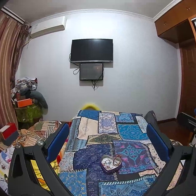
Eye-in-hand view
**Question:** need width of the smaller screen located at (x=91, y=72)
(1) 0.65 m (2) 0.39 m (3) 0.23 m (4) 0.14 m
**Answer:** 2

**Question:** which one closer to camera, the patchwork bedspread located at (x=107, y=135) or the heart-shaped purple tin located at (x=110, y=163)?
(1) the heart-shaped purple tin (2) the patchwork bedspread
**Answer:** 1

